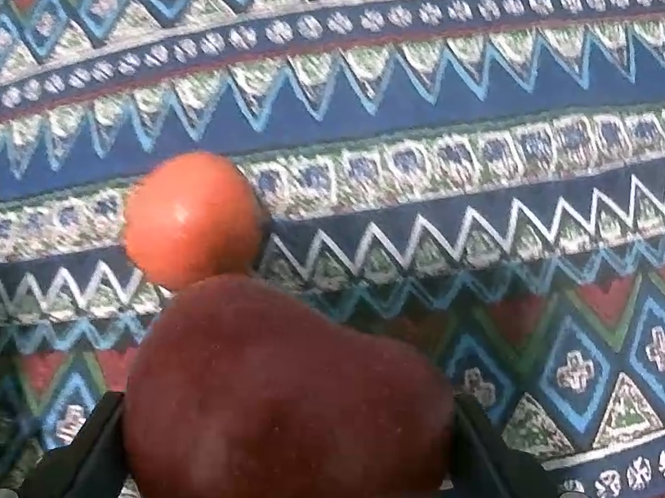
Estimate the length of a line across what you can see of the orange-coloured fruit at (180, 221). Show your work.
True size ~ 4.4 cm
Endpoints: (124, 237), (258, 201)
Size in the image = sqrt((258 - 124)**2 + (237 - 201)**2) = 139 px
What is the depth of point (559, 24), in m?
0.19
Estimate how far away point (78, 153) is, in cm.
21.0
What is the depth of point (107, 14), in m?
0.22
